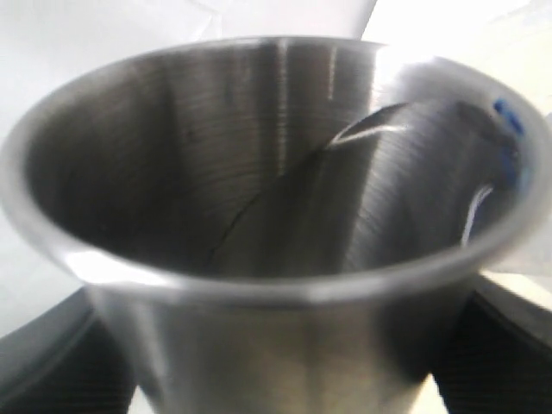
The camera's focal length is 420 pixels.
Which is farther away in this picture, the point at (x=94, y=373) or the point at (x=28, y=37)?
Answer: point at (x=28, y=37)
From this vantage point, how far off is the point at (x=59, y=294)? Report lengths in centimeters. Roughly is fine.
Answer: 37
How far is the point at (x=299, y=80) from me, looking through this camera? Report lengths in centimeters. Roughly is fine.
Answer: 14
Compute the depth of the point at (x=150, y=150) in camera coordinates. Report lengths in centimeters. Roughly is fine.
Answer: 13
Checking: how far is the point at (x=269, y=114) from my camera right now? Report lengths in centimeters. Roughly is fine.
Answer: 15
